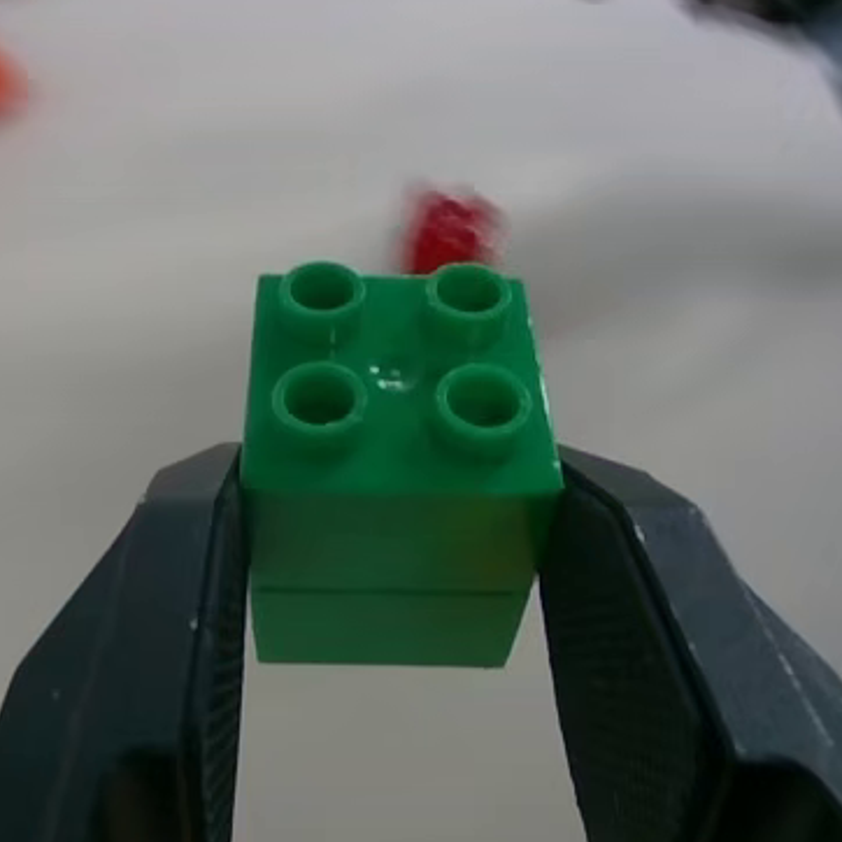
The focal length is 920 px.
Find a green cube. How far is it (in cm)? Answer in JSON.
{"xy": [401, 461], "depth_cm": 9.1}
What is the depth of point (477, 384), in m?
0.095
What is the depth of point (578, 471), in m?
0.089
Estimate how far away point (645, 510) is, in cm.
7.7
